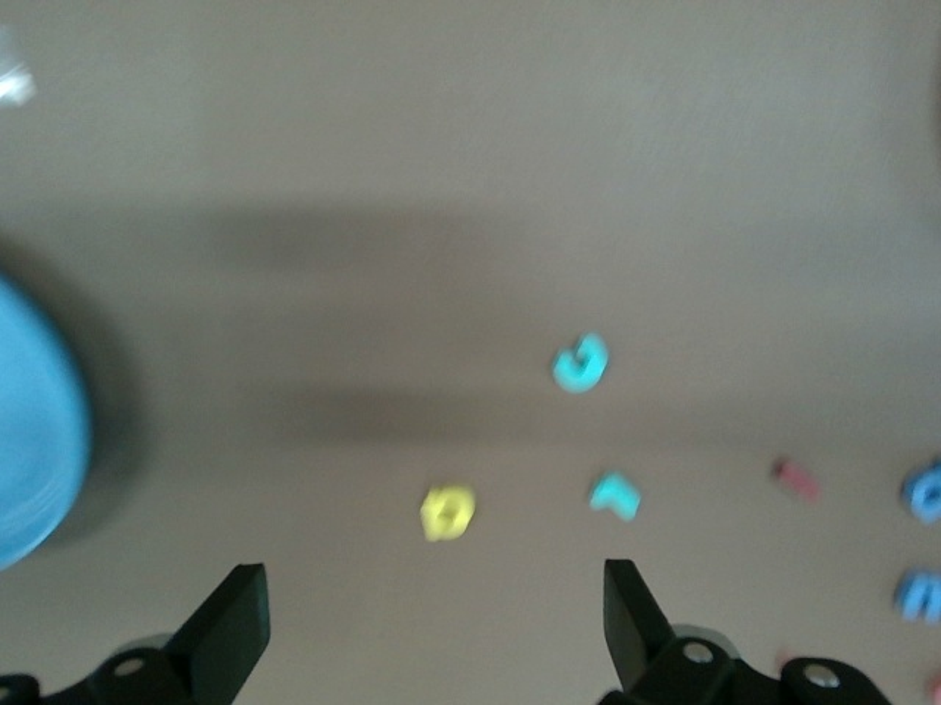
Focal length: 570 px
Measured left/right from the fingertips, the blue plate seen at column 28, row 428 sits 23.4 centimetres left.
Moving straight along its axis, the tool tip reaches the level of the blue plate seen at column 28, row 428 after 14.5 centimetres.
